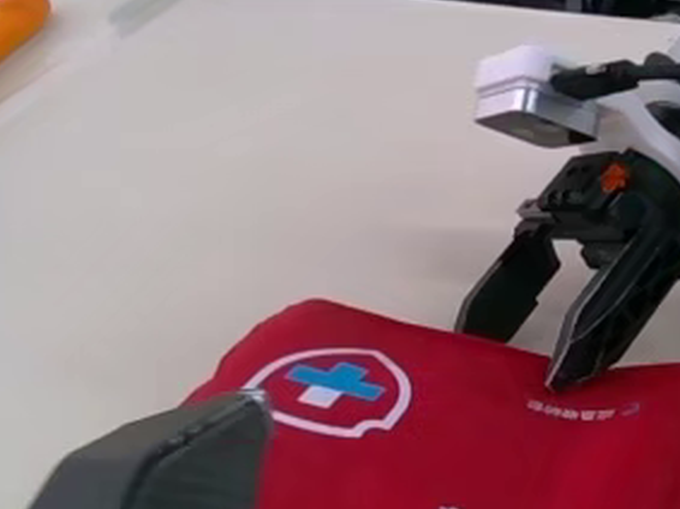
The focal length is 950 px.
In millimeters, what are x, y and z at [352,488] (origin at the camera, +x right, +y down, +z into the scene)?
(4, 70, 279)

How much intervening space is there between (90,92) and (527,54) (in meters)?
0.386

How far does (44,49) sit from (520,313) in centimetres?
47.0

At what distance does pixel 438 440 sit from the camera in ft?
0.982

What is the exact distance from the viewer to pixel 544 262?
39.5cm

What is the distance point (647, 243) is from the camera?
0.338m

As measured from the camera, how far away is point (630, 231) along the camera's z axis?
1.131 ft

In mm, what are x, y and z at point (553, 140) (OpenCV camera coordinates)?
(85, -45, 369)

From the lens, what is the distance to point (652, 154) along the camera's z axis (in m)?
0.347

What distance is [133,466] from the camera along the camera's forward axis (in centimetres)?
7.7

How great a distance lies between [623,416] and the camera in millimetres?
309

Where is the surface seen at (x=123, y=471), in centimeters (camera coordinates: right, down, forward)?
(-1.7, 1.7, 7.6)

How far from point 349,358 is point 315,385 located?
2.0cm

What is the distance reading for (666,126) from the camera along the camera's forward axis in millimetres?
360

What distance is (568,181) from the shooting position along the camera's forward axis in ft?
1.209
